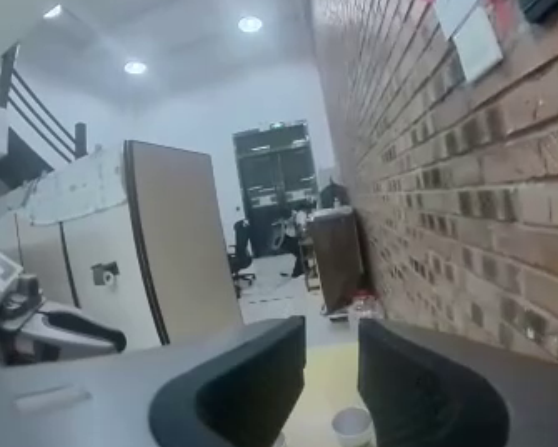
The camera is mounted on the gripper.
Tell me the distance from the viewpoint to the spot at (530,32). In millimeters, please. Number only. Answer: 139
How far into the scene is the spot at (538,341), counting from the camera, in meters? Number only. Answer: 0.227
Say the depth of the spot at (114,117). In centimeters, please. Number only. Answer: 517.3
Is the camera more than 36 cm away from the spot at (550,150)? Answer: no
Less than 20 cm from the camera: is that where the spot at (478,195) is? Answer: no
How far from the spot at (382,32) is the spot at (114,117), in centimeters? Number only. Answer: 644.1
